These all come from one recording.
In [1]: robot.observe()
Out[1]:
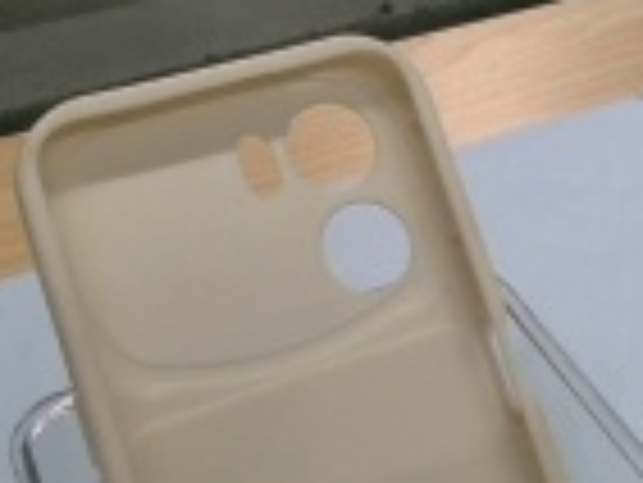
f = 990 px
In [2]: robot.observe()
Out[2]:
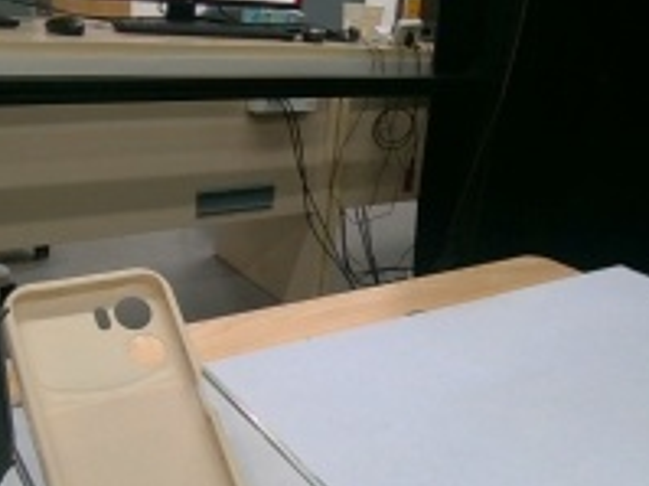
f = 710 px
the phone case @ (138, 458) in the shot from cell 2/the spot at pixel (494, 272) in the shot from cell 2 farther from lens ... The spot at pixel (494, 272) in the shot from cell 2
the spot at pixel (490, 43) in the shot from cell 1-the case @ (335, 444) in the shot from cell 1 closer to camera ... The case @ (335, 444) in the shot from cell 1
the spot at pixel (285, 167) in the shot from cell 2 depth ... 1739 millimetres
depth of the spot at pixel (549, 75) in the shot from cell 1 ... 418 millimetres
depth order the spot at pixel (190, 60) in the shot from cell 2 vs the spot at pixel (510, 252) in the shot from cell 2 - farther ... The spot at pixel (510, 252) in the shot from cell 2
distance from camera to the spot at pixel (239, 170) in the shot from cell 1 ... 190 millimetres
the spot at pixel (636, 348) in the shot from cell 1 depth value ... 285 millimetres
